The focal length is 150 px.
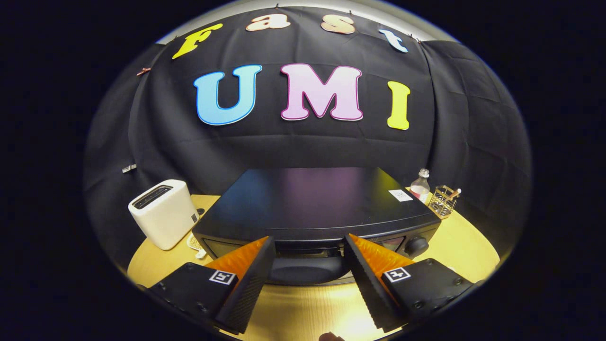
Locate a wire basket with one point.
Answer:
(444, 201)

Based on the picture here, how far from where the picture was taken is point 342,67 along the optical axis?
1.677 ft

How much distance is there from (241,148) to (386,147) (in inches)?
26.84

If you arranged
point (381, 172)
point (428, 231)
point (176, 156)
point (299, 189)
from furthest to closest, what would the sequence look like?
point (176, 156) → point (381, 172) → point (299, 189) → point (428, 231)

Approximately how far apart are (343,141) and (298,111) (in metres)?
0.248

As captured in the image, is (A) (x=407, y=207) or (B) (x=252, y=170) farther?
(B) (x=252, y=170)

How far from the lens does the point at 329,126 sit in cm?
61.8

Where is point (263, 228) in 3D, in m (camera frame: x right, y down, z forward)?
(-0.047, 0.065, 0.156)

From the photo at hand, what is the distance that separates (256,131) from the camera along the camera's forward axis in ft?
1.918

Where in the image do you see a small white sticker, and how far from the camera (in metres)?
[400, 195], 0.214 metres

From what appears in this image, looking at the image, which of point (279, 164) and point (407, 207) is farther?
point (279, 164)

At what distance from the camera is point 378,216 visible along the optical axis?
0.560 ft

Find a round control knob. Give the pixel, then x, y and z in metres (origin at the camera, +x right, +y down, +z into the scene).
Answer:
(416, 246), at (0.145, 0.106, 0.147)

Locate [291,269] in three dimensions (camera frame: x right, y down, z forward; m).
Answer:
(-0.015, 0.098, 0.119)

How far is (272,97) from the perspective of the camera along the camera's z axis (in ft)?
1.759

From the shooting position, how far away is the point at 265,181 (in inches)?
10.73

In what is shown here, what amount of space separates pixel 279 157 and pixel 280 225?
511 mm

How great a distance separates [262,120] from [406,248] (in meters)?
0.640

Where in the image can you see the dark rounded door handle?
(307, 271)

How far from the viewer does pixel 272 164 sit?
2.127ft

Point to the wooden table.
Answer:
(303, 308)

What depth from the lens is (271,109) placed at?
1.824 feet

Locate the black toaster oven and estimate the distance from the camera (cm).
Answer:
(312, 203), 20.4 cm
